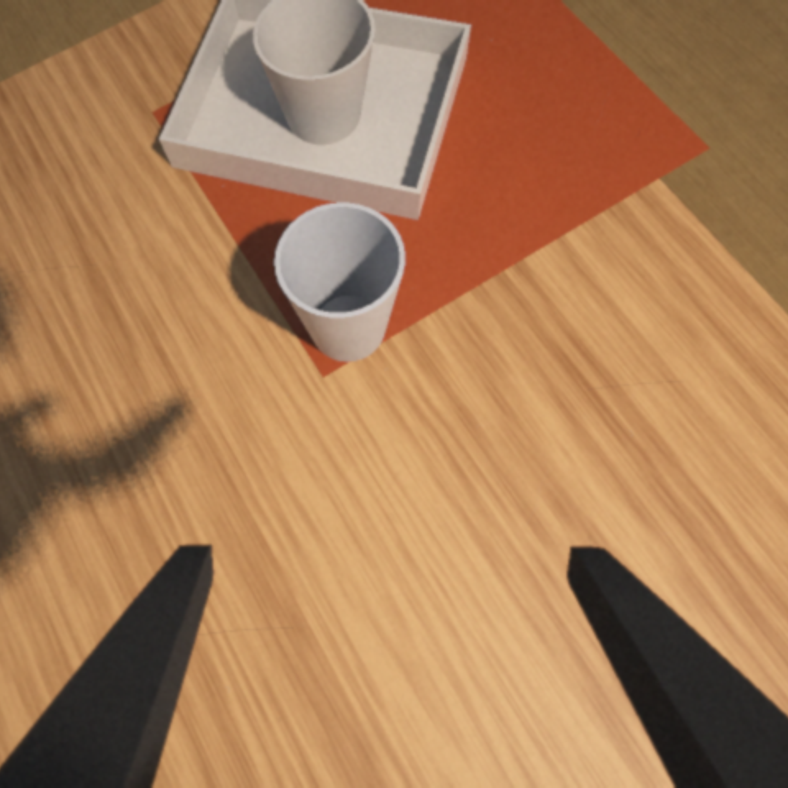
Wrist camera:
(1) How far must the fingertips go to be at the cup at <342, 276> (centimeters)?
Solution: That's about 37.1 centimeters.
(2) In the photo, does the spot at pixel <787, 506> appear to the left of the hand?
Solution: no
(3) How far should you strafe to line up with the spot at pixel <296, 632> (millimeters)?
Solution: Should be 38 millimeters to the left.
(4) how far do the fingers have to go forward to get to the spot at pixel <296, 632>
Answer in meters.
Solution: I'd say 0.246 meters.
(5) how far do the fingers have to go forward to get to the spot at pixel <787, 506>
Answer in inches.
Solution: Something like 11.0 inches.
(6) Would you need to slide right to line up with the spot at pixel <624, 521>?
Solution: yes
